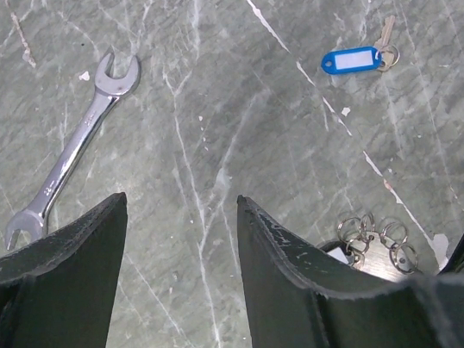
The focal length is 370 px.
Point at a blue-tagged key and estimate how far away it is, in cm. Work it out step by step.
Location: (358, 59)
Edges: (321, 65), (380, 56)
Span in the image = sqrt((380 - 321)^2 + (65 - 56)^2) = 60 px
Actual span: about 4.9 cm
Depth = focal length * actual span / span in the image = 370 * 4.9 / 60 = 30.2 cm
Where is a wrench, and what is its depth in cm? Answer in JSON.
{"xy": [28, 221], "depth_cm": 36.9}
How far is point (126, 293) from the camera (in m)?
0.335
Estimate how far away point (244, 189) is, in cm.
32.7
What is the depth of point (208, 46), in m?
0.363
